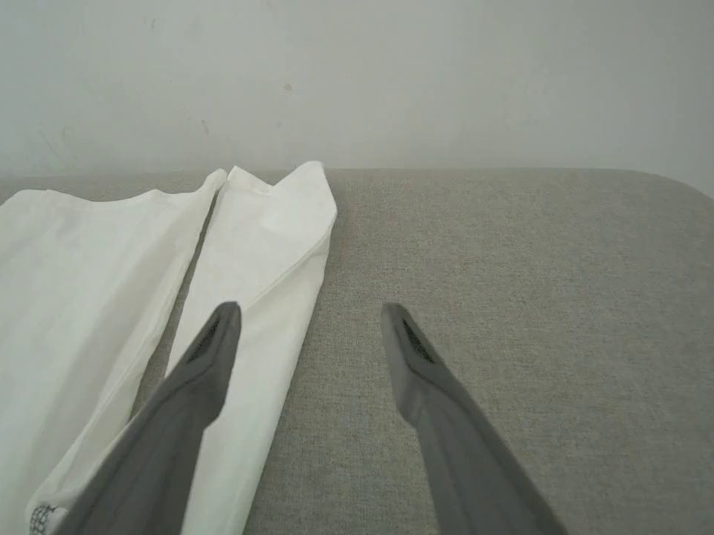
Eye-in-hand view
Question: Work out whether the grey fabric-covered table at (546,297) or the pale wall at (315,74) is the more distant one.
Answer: pale wall

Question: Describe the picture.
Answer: Two dark gripper fingers reach over a grey surface with white fabric on the left and a pale wall behind.

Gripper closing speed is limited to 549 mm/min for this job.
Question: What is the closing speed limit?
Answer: 549 mm/min

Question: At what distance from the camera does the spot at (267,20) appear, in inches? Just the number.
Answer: 15.8

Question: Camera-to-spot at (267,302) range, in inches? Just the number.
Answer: 8.5

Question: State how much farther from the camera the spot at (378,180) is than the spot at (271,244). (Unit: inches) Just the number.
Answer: 3.6

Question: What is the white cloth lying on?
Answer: The white cloth is lying on a grey, fabric-like surface.

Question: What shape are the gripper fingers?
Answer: They are long and tapered, narrowing toward blunt tips.

